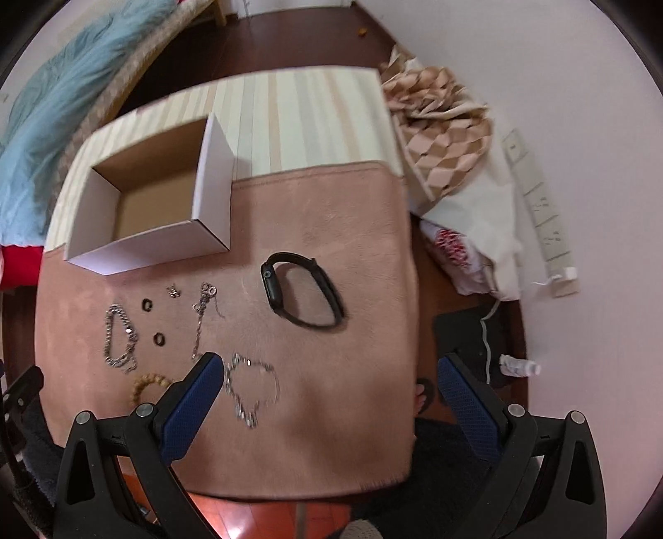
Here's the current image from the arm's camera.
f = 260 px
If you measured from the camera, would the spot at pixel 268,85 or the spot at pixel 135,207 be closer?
The spot at pixel 135,207.
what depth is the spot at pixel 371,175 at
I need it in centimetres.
24.5 centimetres.
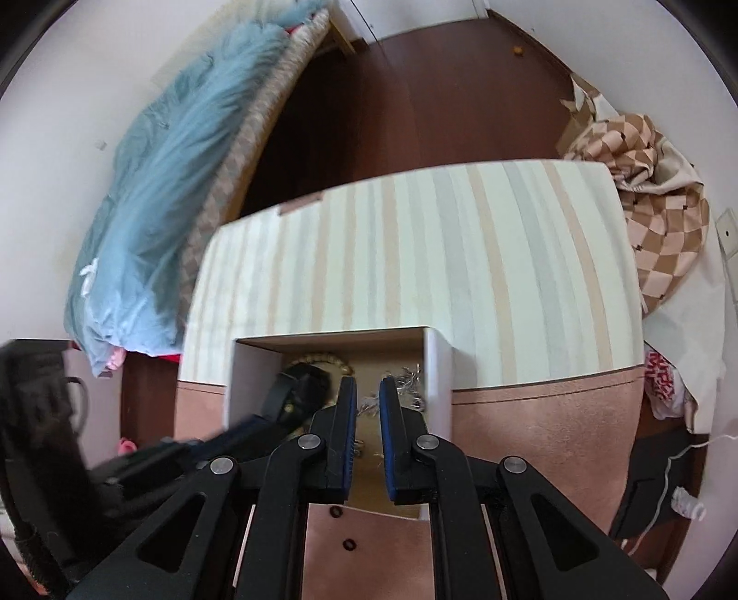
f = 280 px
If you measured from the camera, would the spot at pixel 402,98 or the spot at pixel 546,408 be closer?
The spot at pixel 546,408.
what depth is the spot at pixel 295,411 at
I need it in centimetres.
23.9 centimetres.
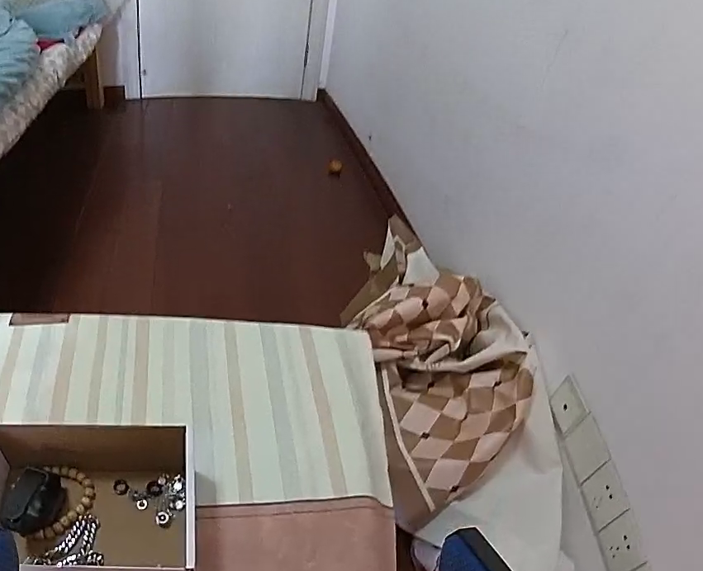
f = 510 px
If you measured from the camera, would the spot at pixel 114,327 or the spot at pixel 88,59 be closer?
The spot at pixel 114,327.
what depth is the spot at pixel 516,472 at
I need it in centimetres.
80.6 centimetres.
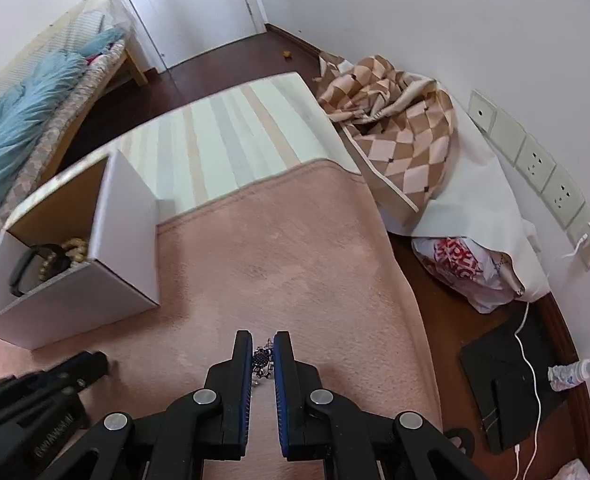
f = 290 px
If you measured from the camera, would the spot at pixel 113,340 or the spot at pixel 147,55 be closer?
The spot at pixel 113,340.
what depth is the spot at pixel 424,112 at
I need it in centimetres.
55.9 centimetres.
